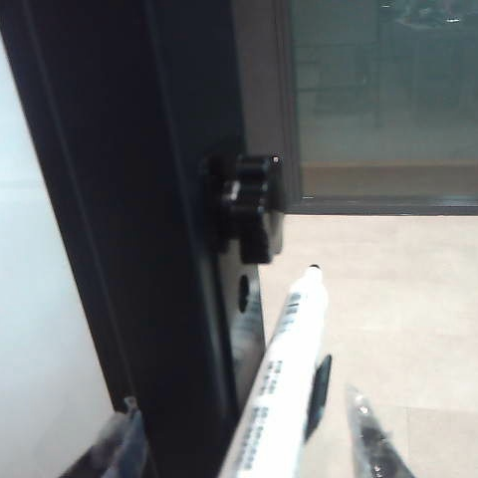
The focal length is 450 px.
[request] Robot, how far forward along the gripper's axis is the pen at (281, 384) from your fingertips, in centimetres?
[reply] 1.7 cm
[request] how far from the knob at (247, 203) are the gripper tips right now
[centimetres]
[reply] 4.4 cm
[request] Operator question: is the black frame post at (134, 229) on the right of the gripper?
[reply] no
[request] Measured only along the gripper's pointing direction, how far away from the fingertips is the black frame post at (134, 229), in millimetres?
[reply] 10 mm
